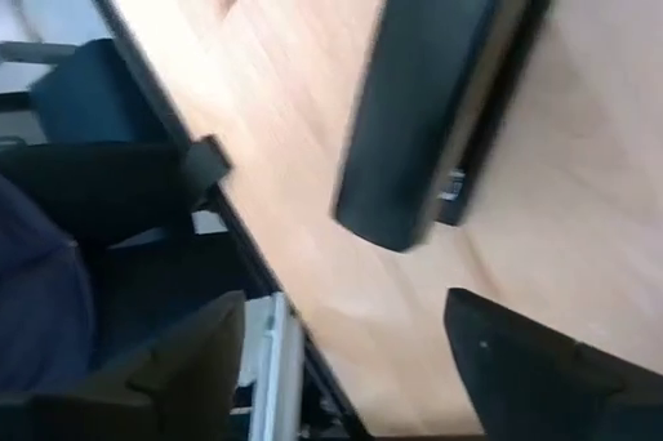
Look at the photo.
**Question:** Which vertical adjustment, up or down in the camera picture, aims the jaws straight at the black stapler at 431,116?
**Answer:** Up

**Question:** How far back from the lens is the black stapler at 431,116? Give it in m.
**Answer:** Approx. 0.115 metres

